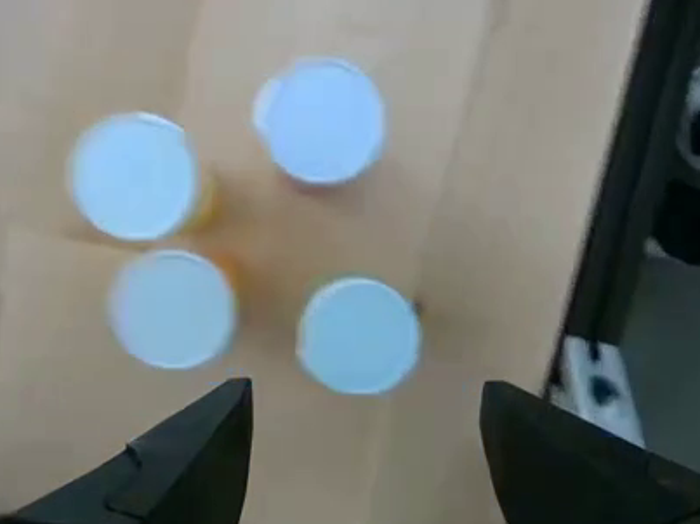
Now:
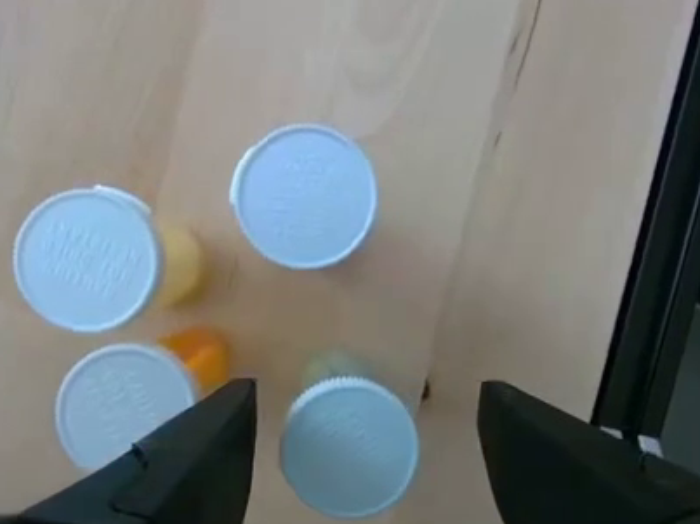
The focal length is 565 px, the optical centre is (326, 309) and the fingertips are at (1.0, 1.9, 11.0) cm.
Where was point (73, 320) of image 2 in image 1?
[125, 228]
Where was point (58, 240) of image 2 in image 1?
[109, 158]
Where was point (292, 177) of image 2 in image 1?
[314, 103]
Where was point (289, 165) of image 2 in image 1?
[311, 92]
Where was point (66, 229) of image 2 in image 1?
[116, 149]
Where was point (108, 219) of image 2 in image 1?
[153, 140]
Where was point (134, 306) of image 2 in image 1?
[177, 217]
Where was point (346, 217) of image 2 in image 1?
[358, 139]
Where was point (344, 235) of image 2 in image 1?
[356, 156]
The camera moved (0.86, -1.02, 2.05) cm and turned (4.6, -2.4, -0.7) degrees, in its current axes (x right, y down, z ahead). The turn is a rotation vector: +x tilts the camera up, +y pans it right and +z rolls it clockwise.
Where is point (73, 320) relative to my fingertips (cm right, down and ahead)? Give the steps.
In image 1: (125, 228)
Lens distortion: small
Without the rotation = (125, 228) rotated by (-4.6, 2.4, 0.7) degrees = (154, 272)
Disparity in x = 154 − 73 = 81 px
Pixels from centre = 154 − 326 = -172 px
Depth = (focal length × move right − pixels from centre × move ahead) / disparity = (565 × 0.86 − (-172) × 2.05) / 81 = (485.9 − (-352.6)) / 81 = 838.5 / 81 = 10.4 cm
Right of the camera = (x − centre x) × depth / focal length = (73 − 326) × 10.4 / 565 = -4.7 cm
Down from the camera = (y − centre y) × depth / focal length = (320 − 309) × 10.4 / 565 = 0.2 cm
Offset = (right, down, depth) − fingertips = (-4.7, 0.2, 10.4) − (1.0, 1.9, 11.0) = (-5.7, -1.7, -0.6) cm
Between the fingers? no
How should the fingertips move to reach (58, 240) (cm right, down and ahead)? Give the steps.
In image 1: (109, 158)
Lens distortion: small
Without the rotation = (109, 158) rotated by (-4.6, 2.4, 0.7) degrees = (141, 205)
Disparity in x = 141 − 58 = 83 px
Pixels from centre = 141 − 326 = -185 px
Depth = (focal length × move right − pixels from centre × move ahead) / disparity = (565 × 0.86 − (-185) × 2.05) / 83 = (485.9 − (-379.25)) / 83 = 865.15 / 83 = 10.4 cm
Right of the camera = (x − centre x) × depth / focal length = (58 − 326) × 10.4 / 565 = -4.9 cm
Down from the camera = (y − centre y) × depth / focal length = (240 − 309) × 10.4 / 565 = -1.3 cm
Offset = (right, down, depth) − fingertips = (-4.9, -1.3, 10.4) − (1.0, 1.9, 11.0) = (-5.9, -3.2, -0.6) cm
Between the fingers? no
